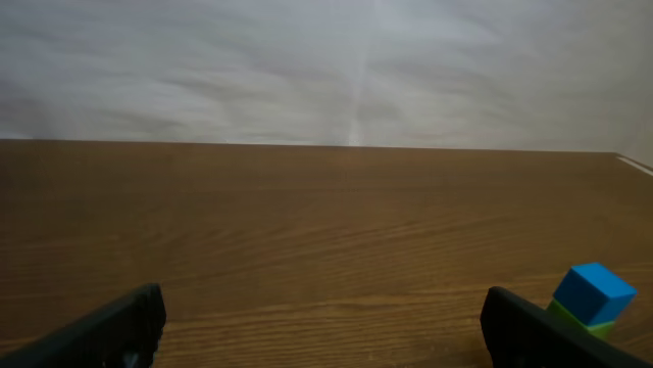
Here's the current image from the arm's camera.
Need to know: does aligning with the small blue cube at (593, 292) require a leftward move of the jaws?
No.
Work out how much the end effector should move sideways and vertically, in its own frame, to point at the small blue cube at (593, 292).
Right by 0.209 meters, down by 0.119 meters.
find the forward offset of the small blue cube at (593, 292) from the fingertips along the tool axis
About 0.138 meters.
